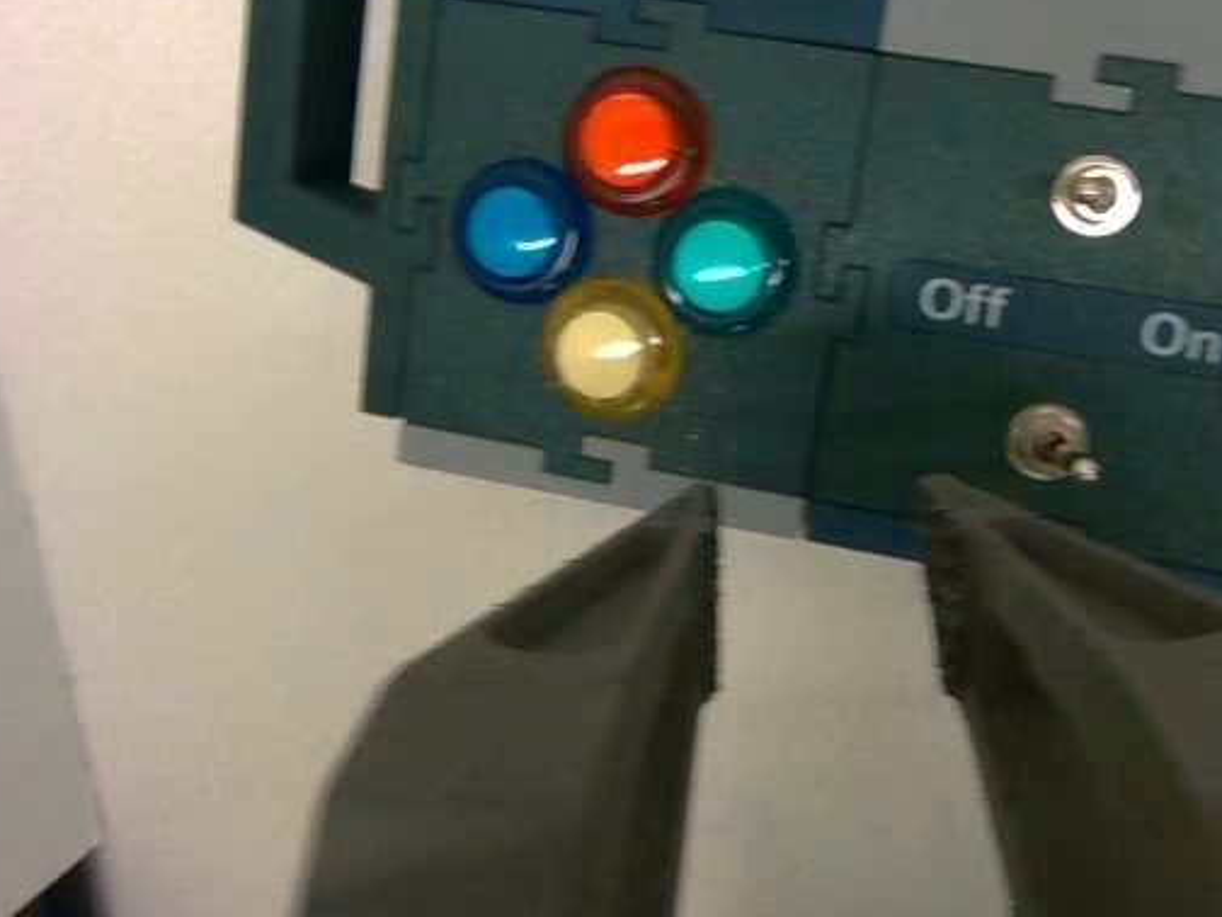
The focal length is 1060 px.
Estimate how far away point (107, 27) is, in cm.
34.6
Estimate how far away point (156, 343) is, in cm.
36.1
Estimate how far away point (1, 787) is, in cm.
36.2
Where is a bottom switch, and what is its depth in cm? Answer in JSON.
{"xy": [1043, 450], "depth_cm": 23.4}
